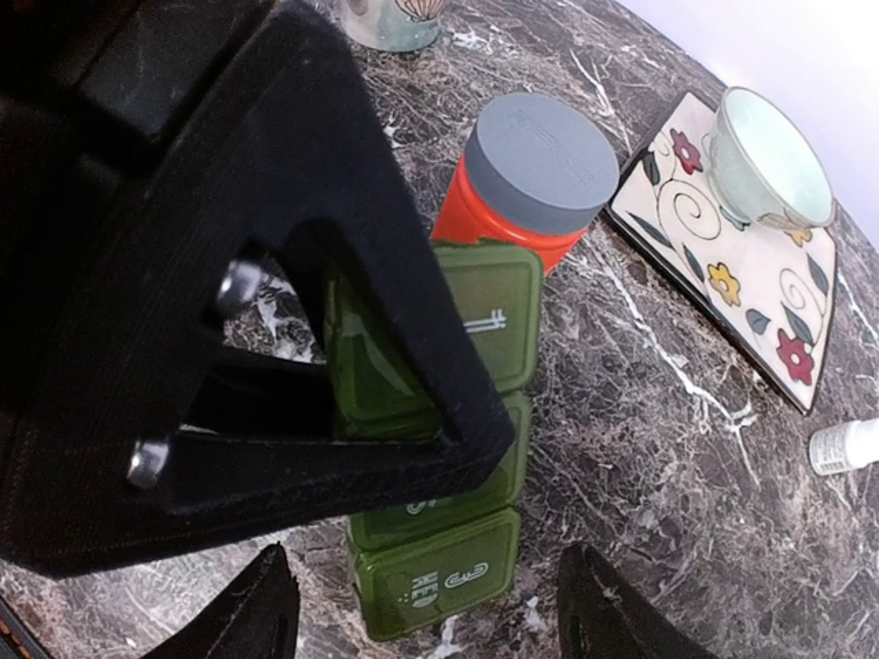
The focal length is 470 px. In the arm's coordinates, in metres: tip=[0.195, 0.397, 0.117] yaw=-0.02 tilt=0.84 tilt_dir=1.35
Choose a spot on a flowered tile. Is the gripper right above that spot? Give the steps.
Flowered tile: at (761, 282)
Spot straight below the gripper: (428, 568)
Gap right in the image ≈ 0.270 m
Gap up in the image ≈ 0.150 m
Image right, in the arm's axes = (cos(yaw), sin(yaw)) = (cos(-0.02), sin(-0.02)) = (1.000, -0.020)
Image up, in the arm's axes = (-sin(yaw), cos(yaw)) = (0.020, 1.000)
Move = gap right · image right + gap up · image up = 0.270 · (1.000, -0.020) + 0.150 · (0.020, 1.000) = (0.273, 0.145) m
Goal = tip + move = (0.195, 0.397) + (0.273, 0.145) = (0.468, 0.542) m
Distance to move = √(0.273² + 0.145²) = 0.309 m
Lined up (within 0.02 m)? 0.309 ≥ 0.02, so no
